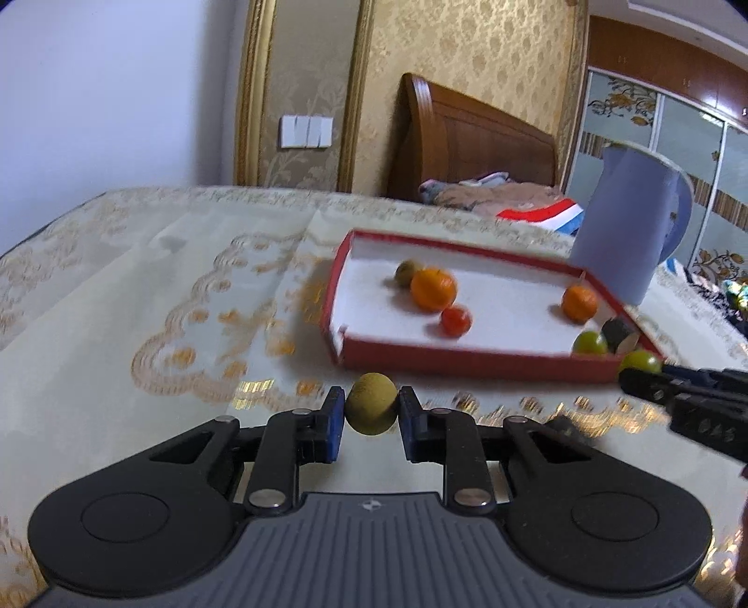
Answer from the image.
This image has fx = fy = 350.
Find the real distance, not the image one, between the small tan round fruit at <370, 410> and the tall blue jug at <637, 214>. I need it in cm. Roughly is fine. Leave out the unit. 50
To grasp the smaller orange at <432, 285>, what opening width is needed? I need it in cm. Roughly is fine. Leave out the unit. 4
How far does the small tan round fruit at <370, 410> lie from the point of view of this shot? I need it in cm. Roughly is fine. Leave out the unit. 14
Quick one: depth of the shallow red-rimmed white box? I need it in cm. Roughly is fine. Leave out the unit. 31
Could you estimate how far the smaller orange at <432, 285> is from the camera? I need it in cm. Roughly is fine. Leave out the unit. 32
